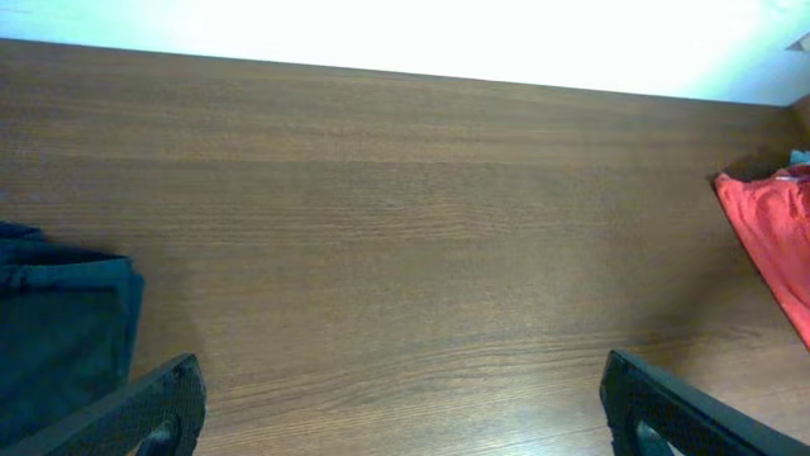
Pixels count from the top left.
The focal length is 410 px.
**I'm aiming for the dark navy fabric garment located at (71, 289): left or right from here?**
left

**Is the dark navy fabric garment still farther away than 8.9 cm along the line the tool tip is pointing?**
yes

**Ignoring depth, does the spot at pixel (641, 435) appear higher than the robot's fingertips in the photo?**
no

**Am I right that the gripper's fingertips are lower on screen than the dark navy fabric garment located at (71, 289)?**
yes

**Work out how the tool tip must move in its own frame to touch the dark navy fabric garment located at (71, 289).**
26.9 cm to the left, then 11.5 cm down, then 20.0 cm forward

